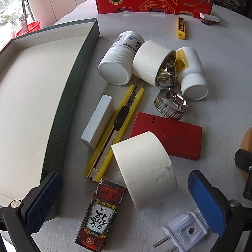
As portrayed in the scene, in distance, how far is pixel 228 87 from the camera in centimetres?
17.1

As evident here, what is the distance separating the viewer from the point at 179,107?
143mm

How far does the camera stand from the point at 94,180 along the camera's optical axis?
12.1cm

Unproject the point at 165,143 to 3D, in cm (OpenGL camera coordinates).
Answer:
(3.5, -1.5, -13.0)

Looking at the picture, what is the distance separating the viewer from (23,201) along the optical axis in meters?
0.063

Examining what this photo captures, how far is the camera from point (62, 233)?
103 mm

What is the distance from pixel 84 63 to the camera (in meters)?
0.177

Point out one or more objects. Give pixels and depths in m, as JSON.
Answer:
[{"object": "card box", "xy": [98, 216], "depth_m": 0.104}, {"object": "red case", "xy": [174, 137], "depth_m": 0.132}, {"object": "tape roll", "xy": [144, 170], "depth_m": 0.081}, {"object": "tray", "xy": [70, 99], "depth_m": 0.147}, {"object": "plug", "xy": [186, 231], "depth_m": 0.089}]

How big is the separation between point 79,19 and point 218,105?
0.354 metres

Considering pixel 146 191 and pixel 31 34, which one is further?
pixel 31 34

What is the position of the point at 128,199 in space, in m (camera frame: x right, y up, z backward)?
(0.002, -0.063, -0.119)

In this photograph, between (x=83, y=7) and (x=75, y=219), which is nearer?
(x=75, y=219)

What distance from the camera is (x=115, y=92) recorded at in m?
0.172

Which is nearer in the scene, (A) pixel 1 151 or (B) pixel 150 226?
(B) pixel 150 226

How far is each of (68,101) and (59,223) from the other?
0.392ft

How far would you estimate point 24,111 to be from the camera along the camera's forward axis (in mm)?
160

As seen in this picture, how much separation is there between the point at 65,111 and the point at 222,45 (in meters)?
0.305

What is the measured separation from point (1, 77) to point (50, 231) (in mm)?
276
